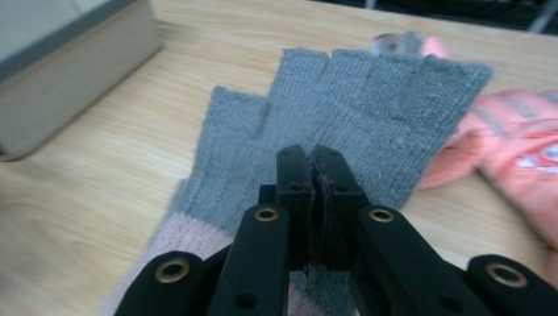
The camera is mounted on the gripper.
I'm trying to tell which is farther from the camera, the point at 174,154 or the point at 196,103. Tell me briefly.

The point at 196,103 is the farther one.

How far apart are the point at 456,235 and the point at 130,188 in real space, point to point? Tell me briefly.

27.7 cm or so.

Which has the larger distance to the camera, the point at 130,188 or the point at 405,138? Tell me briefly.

The point at 130,188 sits farther back.

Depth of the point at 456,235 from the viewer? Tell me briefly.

Maybe 22.0 cm.

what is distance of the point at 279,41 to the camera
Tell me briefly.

Around 40.2 cm.

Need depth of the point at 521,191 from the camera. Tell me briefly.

21.4 cm.

